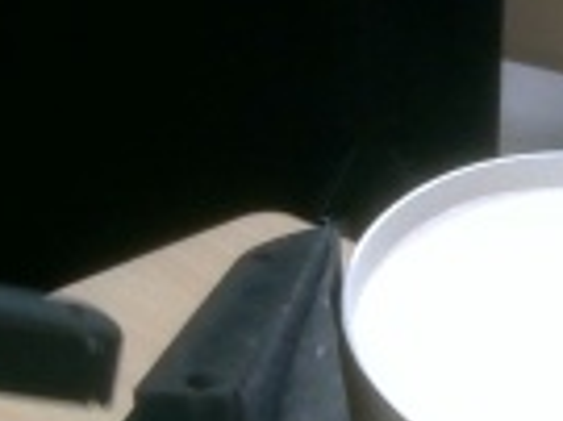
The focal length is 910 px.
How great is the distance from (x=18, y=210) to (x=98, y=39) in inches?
9.56

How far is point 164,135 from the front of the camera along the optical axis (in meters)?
1.373

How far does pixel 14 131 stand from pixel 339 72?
1.718 ft

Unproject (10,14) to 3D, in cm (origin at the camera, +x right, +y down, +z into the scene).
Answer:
(-31.3, -23.5, 120.2)

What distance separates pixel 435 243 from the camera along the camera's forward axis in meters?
0.092

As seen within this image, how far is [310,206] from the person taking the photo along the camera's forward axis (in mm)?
1581

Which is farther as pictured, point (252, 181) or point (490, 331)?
point (252, 181)

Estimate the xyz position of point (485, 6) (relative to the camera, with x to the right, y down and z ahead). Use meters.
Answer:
(0.306, -0.309, 1.341)

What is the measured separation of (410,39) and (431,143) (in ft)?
0.579

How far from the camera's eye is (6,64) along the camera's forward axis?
3.973ft

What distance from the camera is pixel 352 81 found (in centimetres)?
150.3

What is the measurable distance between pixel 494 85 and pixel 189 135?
46.2 cm

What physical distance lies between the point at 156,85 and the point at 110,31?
9.9 centimetres

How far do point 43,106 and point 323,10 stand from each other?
1.543 ft

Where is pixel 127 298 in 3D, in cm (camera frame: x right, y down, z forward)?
(-8.5, 5.1, 56.2)

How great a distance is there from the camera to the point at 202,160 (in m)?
1.422

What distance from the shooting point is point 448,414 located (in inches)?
2.84

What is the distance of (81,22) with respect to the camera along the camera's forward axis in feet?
4.144

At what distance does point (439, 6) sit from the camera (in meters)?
1.395
